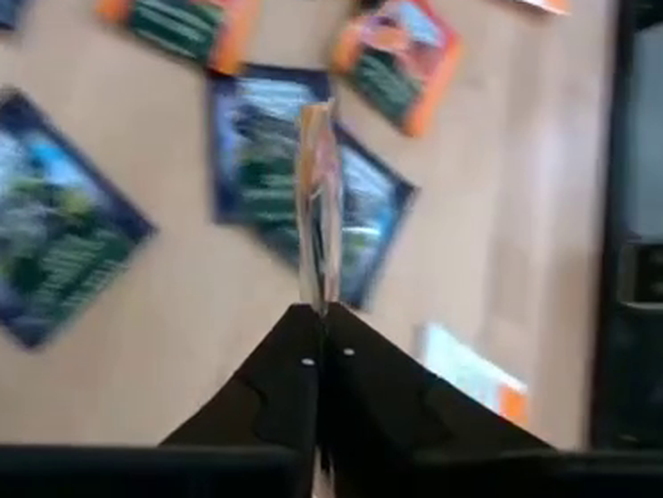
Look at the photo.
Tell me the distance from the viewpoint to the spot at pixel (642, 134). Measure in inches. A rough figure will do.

Roughly 17 inches from the viewpoint.

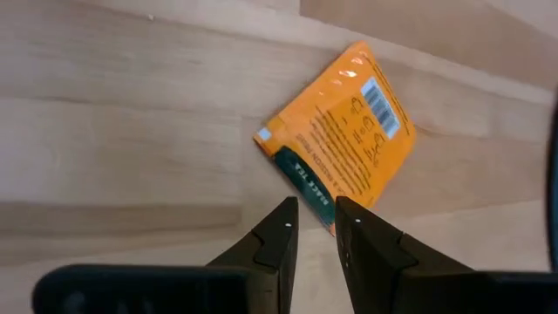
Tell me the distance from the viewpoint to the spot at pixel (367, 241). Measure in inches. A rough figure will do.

Roughly 3 inches from the viewpoint.

